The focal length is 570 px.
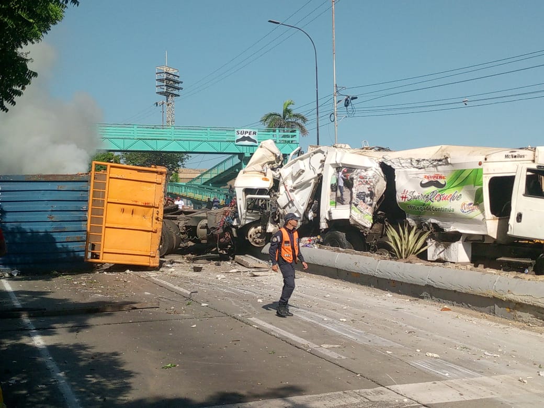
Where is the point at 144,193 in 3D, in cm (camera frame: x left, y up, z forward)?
(304, 24, 1348)

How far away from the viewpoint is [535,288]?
8359 mm

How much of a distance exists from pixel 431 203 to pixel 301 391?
7.94 m

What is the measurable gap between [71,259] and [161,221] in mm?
2254

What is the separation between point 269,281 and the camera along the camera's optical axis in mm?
12969

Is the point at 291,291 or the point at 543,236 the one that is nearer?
the point at 291,291

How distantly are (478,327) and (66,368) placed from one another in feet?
18.8

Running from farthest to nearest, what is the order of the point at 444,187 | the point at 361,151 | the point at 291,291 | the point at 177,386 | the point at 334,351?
1. the point at 361,151
2. the point at 444,187
3. the point at 291,291
4. the point at 334,351
5. the point at 177,386

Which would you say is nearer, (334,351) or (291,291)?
(334,351)

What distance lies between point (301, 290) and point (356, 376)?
5.77 metres

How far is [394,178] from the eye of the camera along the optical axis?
1404 cm

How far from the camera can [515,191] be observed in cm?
1070

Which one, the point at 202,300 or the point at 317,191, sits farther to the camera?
the point at 317,191

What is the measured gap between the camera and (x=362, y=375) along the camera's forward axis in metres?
5.90

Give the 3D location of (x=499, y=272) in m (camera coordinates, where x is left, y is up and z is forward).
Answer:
(-3.95, -1.19, 9.85)

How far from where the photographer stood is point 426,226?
41.2 feet

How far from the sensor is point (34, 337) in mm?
7207

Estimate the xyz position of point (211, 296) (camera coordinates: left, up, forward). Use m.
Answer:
(1.13, -1.73, 10.66)

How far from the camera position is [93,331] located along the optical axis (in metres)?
7.53

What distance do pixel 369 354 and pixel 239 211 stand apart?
9960 millimetres

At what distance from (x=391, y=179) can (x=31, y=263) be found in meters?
8.78

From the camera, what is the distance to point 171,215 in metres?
16.9

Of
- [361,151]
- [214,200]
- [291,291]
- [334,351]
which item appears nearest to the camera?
[334,351]
